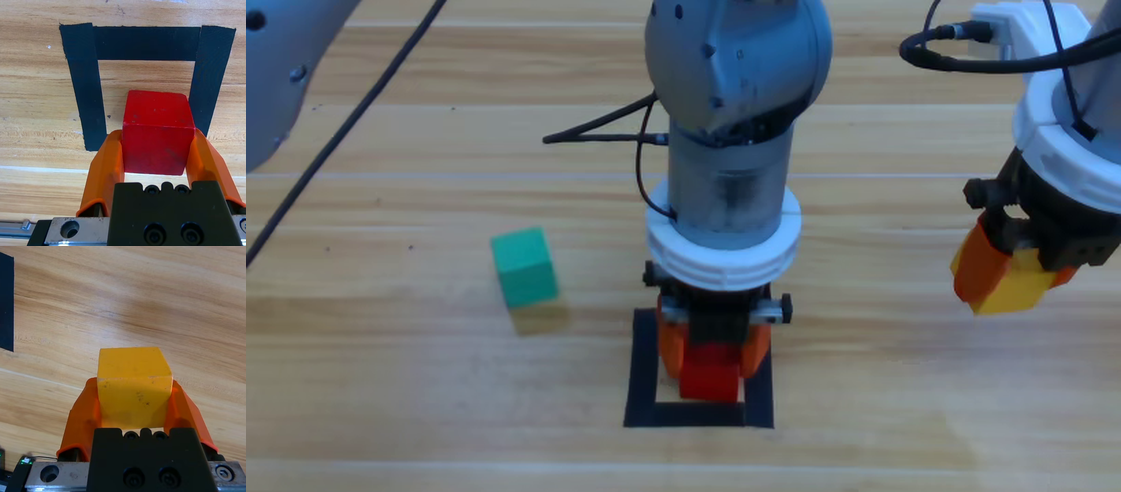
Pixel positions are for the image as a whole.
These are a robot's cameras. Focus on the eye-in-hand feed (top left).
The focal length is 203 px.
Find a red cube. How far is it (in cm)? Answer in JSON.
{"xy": [157, 131], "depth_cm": 11.5}
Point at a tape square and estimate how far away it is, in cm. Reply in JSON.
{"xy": [84, 88], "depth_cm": 14.3}
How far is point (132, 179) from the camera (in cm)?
20.2
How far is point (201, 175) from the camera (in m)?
0.104
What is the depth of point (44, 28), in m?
0.120
